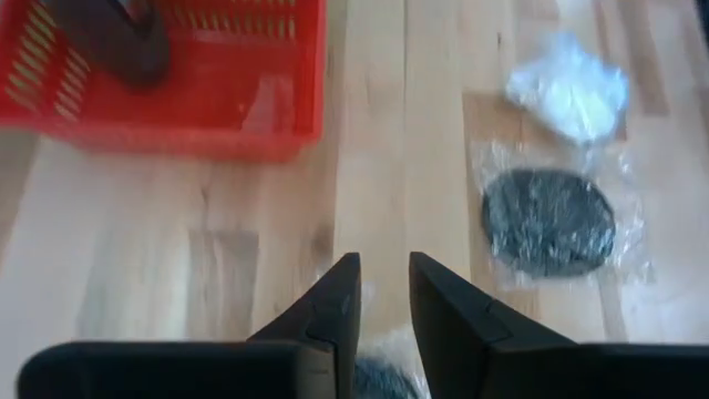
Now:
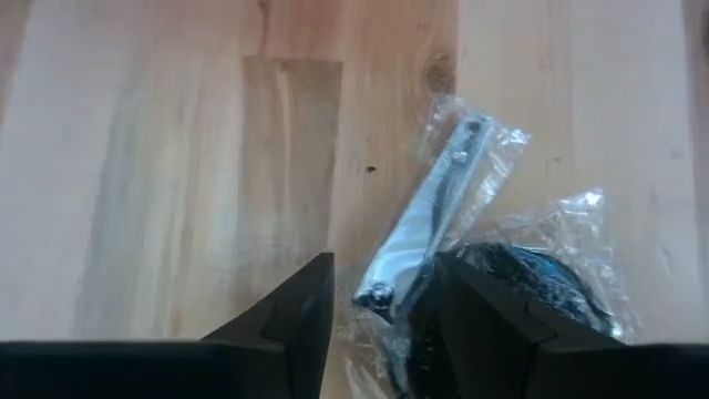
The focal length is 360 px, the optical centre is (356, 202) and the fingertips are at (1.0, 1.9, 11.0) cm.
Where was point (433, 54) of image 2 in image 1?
[319, 227]
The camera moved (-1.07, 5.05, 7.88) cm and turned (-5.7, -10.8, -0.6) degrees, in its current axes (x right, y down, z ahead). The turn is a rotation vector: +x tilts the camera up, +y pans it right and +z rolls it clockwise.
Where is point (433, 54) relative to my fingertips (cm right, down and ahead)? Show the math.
Match in image 1: (319, 227)
Lens distortion: small
With the camera's turn undone = (319, 227) rotated by (5.7, 10.8, 0.6) degrees = (387, 191)
Parallax in y = 191 - 54 = 137 px
Pixels from centre = 191 - 202 = -11 px
Depth = (focal length * move down - pixels from centre * move ahead) / parallax = (360 * 5.05 - (-11) * 7.88) / 137 = (1818 - (-86.68)) / 137 = 1904.68 / 137 = 13.9 cm
Right of the camera = (x - centre x) * depth / focal length = (433 - 356) * 13.9 / 360 = 3.0 cm
Down from the camera = (y - centre y) * depth / focal length = (54 - 202) * 13.9 / 360 = -5.7 cm
Offset = (right, down, depth) - fingertips = (3.0, -5.7, 13.9) - (1.0, 1.9, 11.0) = (2.0, -7.6, 2.9) cm
Between the fingers? no
